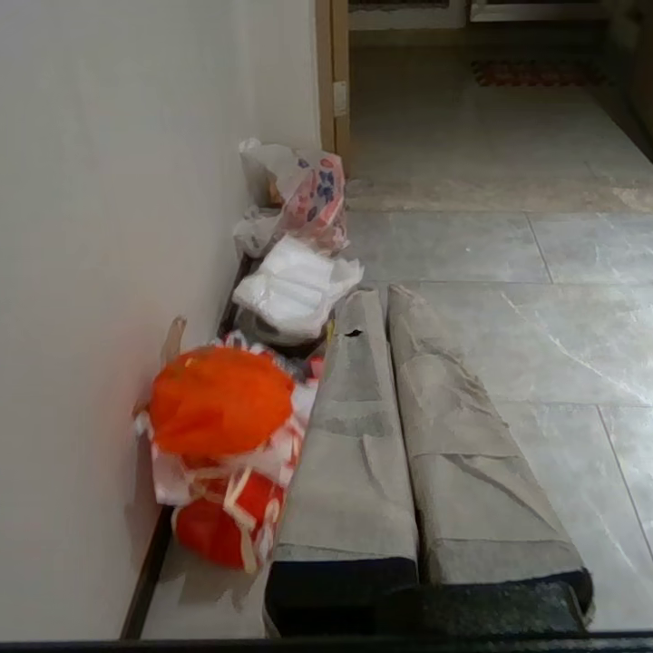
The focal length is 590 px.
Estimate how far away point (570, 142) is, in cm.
211.4
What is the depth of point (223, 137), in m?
1.26
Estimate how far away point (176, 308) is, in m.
0.99
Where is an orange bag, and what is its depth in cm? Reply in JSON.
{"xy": [219, 397], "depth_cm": 75.9}
